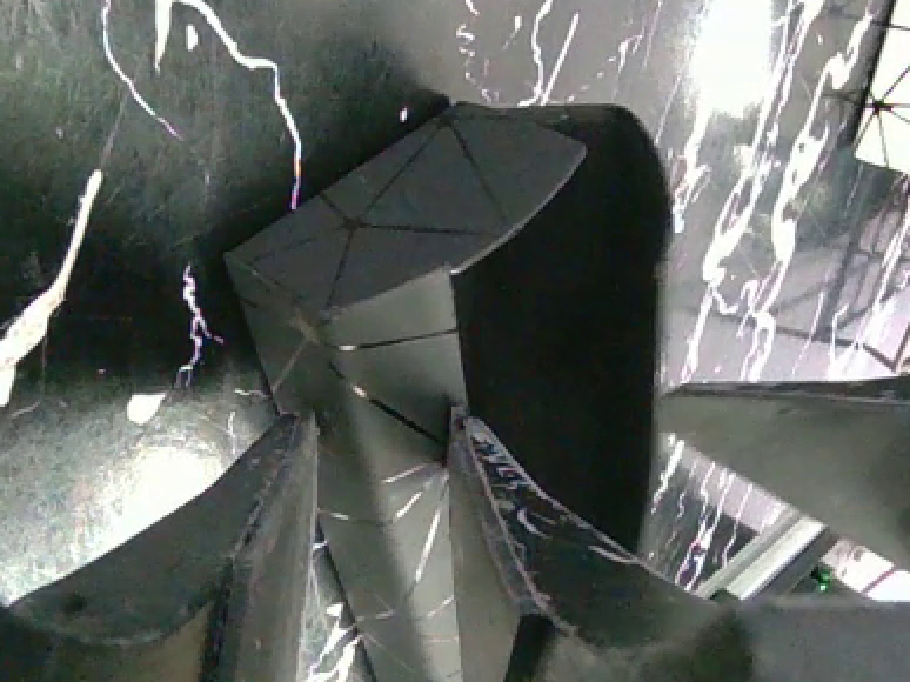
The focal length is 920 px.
Q: Are my fingertips within 7.8 cm of the faceted case at pixel (412, 238)? Answer yes or no.
A: yes
